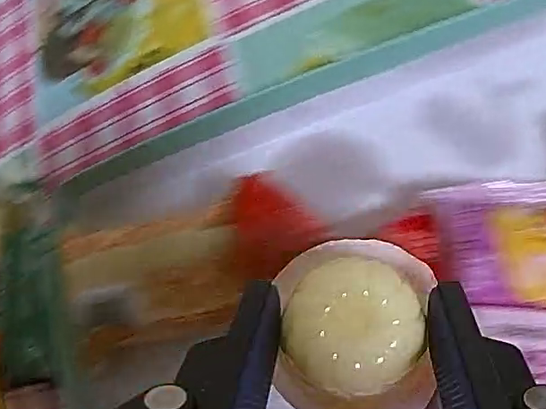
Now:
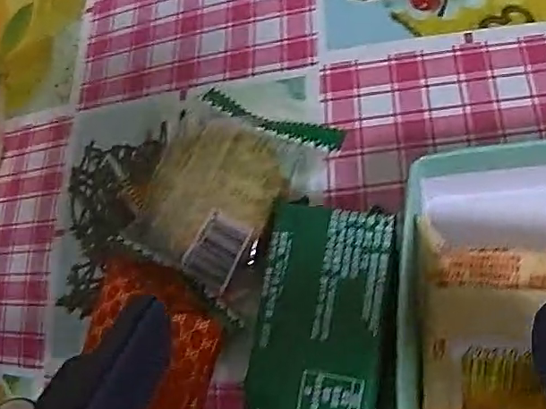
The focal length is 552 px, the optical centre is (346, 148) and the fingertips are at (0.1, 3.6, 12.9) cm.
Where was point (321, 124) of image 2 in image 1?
[40, 178]
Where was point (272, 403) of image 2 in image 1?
[11, 367]
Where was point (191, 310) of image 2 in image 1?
out of view
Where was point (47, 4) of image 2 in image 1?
out of view
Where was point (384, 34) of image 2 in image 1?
[72, 102]
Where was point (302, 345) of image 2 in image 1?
[17, 323]
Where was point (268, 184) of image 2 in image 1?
out of view
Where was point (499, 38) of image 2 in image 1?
[142, 80]
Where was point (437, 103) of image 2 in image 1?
[102, 142]
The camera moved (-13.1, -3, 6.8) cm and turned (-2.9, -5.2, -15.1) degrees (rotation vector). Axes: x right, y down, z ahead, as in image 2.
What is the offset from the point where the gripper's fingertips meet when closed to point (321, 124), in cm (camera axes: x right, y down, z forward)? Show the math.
Match in image 1: (40, 178)
Lens distortion: too large to triangulate
Estimated depth ≈ 21.7 cm
Right of the camera = (x - centre x) · depth / focal length = (321 - 346) · 21.7 / 552 = -1.0 cm
Down from the camera = (y - centre y) · depth / focal length = (124 - 148) · 21.7 / 552 = -0.9 cm
Offset = (right, down, depth) - fingertips = (-1.0, -0.9, 21.7) - (0.1, 3.6, 12.9) = (-1.1, -4.5, 8.8) cm
Is that point where the fingertips would close? no
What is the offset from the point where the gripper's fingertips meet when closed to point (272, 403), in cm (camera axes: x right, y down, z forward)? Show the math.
Match in image 1: (11, 367)
Lens distortion: too large to triangulate
Estimated depth ≈ 15.2 cm
Right of the camera ≈ -2.2 cm
Down from the camera ≈ 7.6 cm
Offset = (right, down, depth) - fingertips = (-2.2, 7.6, 15.2) - (0.1, 3.6, 12.9) = (-2.3, 4.0, 2.3) cm
Is that point where the fingertips would close? no
